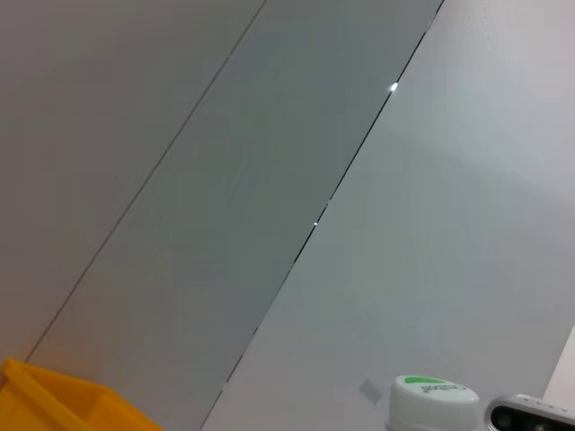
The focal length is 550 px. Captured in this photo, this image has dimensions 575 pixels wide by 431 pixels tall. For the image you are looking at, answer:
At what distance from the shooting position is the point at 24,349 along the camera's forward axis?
18.67 inches

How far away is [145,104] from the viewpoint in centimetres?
48.5

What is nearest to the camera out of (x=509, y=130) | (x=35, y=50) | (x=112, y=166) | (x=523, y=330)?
(x=35, y=50)

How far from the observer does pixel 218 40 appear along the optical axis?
0.535 metres

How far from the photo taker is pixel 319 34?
0.686 m

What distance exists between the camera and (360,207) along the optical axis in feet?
2.920

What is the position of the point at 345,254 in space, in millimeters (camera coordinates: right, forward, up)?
(101, 866, -57)

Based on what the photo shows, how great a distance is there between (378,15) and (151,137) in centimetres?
45.8

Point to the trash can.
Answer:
(62, 400)

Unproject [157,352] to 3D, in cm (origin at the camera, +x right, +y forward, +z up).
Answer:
(-14.6, 65.0, -15.9)

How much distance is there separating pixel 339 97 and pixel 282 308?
33.4cm

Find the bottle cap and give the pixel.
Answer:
(435, 403)

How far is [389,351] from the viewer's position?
2.607ft

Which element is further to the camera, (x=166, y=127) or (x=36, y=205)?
(x=166, y=127)

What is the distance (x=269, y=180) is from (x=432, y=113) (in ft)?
1.192

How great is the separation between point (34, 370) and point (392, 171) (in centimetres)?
61.6

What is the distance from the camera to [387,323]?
81.0 centimetres

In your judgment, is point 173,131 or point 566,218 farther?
point 566,218

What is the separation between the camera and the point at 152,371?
0.656 m
